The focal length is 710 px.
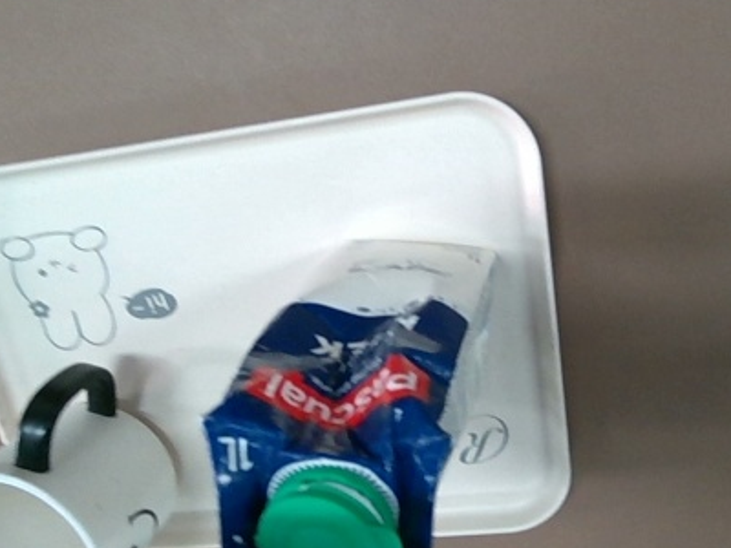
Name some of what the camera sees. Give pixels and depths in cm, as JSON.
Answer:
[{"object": "carton", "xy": [324, 488], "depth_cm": 15.3}, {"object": "cup", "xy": [41, 525], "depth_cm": 37.1}]

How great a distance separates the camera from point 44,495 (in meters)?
0.306

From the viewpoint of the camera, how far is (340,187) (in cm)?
33.3

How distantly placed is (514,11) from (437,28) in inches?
1.30

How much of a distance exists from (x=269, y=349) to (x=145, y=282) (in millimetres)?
183

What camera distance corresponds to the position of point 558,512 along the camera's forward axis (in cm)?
35.6

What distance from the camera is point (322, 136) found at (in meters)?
0.329

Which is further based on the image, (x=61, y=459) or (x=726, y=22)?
(x=61, y=459)

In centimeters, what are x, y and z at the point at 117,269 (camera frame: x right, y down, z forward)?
(-12.4, -0.2, 36.8)

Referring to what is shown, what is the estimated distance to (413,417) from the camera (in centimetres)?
16.0

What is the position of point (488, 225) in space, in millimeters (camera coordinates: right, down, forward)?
(57, -22, 324)

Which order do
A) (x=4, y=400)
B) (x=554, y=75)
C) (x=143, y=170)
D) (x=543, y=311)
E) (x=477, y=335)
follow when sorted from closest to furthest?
(x=477, y=335) < (x=554, y=75) < (x=543, y=311) < (x=143, y=170) < (x=4, y=400)

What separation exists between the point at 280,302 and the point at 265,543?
203 mm

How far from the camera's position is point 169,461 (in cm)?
38.4

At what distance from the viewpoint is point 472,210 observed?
12.73 inches

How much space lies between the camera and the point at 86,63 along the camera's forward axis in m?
0.345

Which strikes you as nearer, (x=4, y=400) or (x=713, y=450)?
(x=713, y=450)

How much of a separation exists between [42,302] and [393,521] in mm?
287
